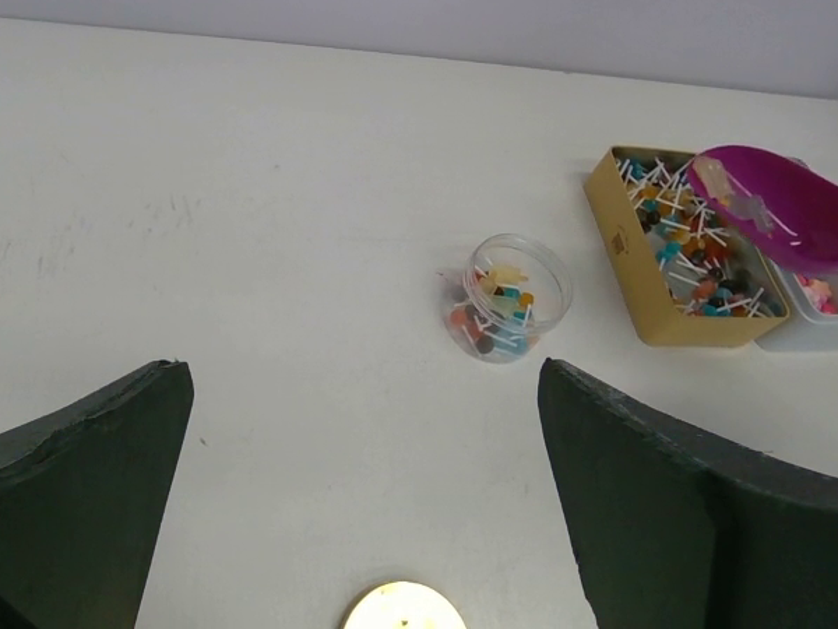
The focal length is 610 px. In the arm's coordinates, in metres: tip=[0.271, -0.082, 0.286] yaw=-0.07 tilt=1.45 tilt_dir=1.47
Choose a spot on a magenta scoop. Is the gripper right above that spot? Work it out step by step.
Magenta scoop: pixel (821, 231)
Where the gripper would land: (274, 560)
Offset right in the picture ~ 0.316 m
Offset up in the picture ~ 0.178 m
Picture right, in the arm's axes = (cos(yaw), sin(yaw)) = (cos(-0.07), sin(-0.07)) = (0.998, -0.070)
Picture up, in the arm's axes = (-sin(yaw), cos(yaw)) = (0.070, 0.998)
Move = offset right * picture right + offset up * picture up = 0.316 * (0.998, -0.070) + 0.178 * (0.070, 0.998) = (0.328, 0.156) m
Target = tip + move = (0.271, -0.082) + (0.328, 0.156) = (0.599, 0.074) m
Length of the move = sqrt(0.328**2 + 0.156**2) = 0.363 m
Lined up (within 0.02 m)? 0.363 >= 0.02, so no
